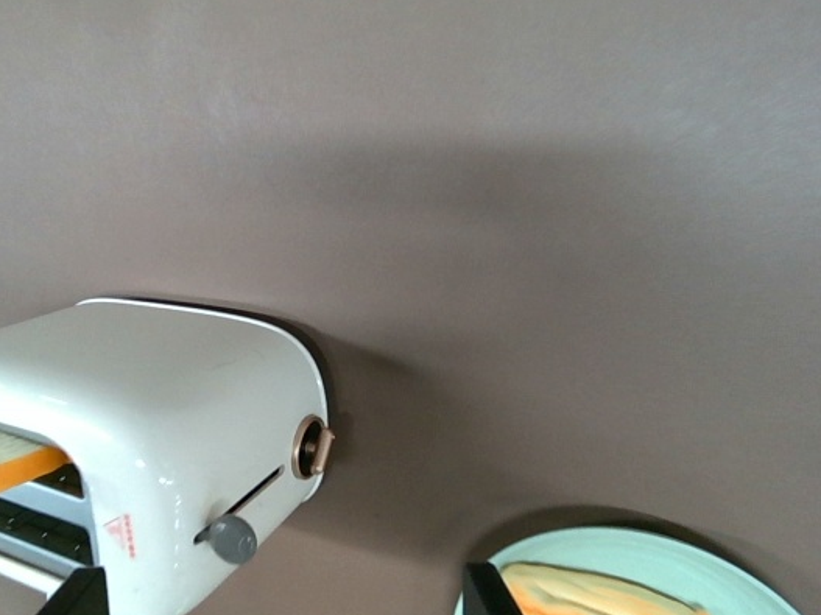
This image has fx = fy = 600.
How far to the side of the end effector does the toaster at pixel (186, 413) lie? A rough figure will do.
Left by 0.06 meters.

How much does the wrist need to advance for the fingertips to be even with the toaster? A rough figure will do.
0.14 meters.

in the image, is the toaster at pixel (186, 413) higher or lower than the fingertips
Higher.

